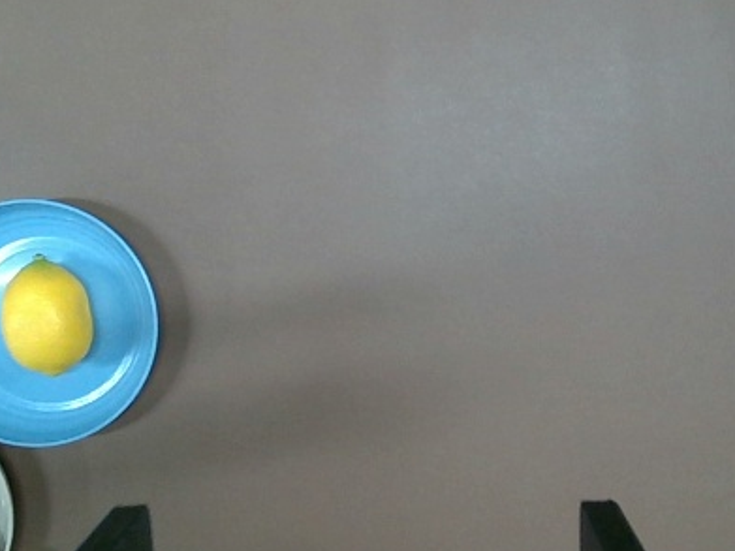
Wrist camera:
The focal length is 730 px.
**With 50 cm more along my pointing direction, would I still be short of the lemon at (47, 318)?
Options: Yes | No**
No

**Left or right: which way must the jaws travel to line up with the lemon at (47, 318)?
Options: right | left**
left

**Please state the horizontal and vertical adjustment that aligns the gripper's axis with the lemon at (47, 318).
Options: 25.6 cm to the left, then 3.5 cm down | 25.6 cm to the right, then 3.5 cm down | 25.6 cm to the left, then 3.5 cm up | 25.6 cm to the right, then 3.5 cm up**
25.6 cm to the left, then 3.5 cm down

